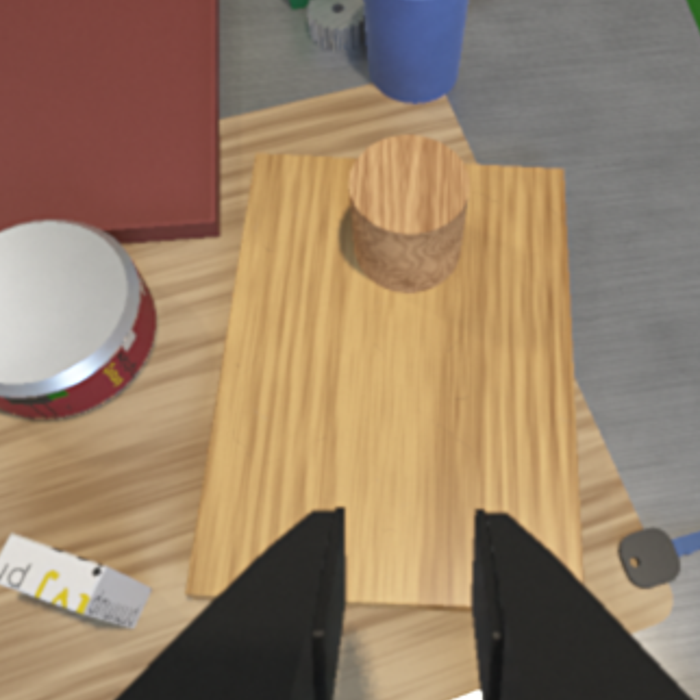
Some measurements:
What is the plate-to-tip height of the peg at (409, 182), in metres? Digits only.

0.05

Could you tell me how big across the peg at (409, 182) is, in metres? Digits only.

0.05

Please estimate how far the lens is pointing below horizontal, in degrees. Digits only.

65

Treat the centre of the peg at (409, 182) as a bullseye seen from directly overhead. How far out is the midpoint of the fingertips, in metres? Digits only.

0.17

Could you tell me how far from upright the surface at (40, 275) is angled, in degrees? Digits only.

90

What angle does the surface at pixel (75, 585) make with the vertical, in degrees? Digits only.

90

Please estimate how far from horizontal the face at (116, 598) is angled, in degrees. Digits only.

90

